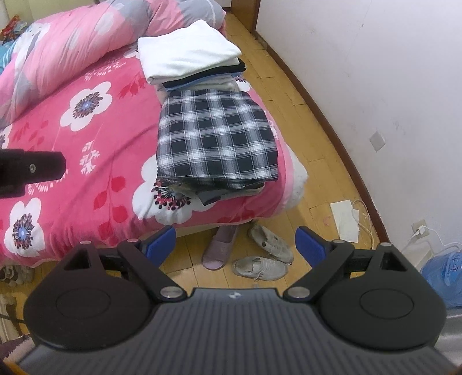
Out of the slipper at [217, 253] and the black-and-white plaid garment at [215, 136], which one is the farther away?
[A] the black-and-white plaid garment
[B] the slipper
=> B
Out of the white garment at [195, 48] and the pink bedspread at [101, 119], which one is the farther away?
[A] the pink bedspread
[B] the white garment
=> A
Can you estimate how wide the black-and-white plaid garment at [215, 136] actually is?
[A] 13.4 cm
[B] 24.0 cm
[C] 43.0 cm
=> B
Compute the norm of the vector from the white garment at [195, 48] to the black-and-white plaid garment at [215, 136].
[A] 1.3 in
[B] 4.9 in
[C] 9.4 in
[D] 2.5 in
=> C
